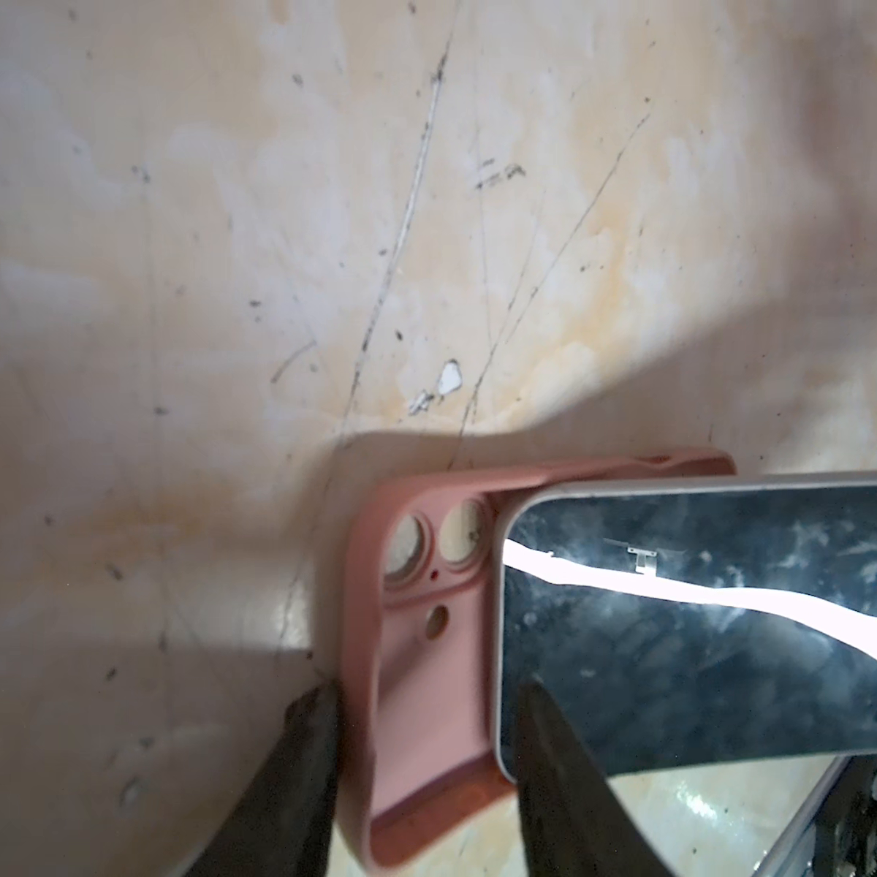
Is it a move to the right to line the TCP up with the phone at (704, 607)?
yes
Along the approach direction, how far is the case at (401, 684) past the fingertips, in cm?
approx. 1.0 cm
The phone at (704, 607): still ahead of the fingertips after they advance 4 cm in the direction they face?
no
